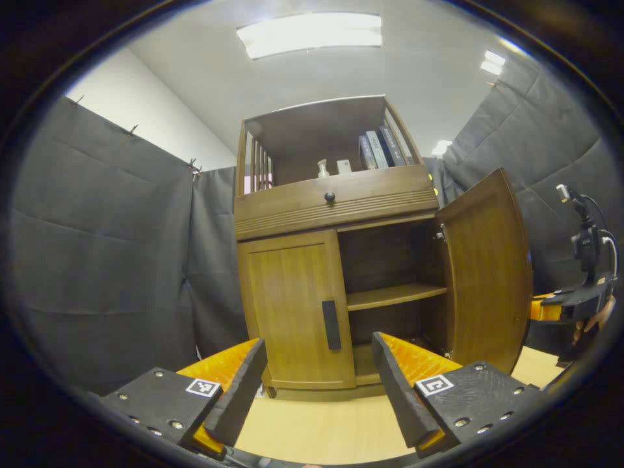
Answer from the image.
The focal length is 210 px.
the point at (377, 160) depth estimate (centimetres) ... 71
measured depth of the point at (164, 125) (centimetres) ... 138
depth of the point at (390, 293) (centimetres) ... 58
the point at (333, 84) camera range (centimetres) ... 172
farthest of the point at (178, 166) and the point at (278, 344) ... point at (178, 166)
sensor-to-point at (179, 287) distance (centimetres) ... 99
